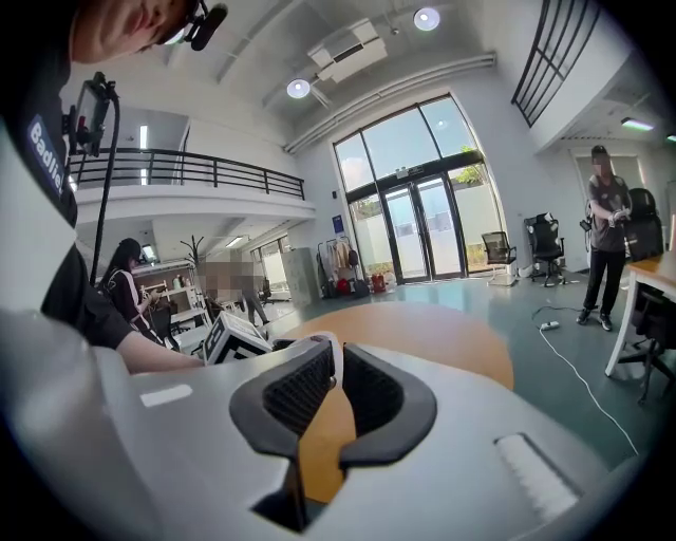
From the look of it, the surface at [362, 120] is three hundred sixteen centimetres from the camera.
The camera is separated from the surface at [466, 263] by two hundred ninety-one centimetres.
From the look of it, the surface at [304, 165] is four hundred eighteen centimetres from the camera.
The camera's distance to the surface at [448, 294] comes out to two hundred forty-five centimetres.
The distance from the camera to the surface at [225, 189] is two hundred thirty-four centimetres.
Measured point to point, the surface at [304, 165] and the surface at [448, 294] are four hundred eighty-two centimetres apart.
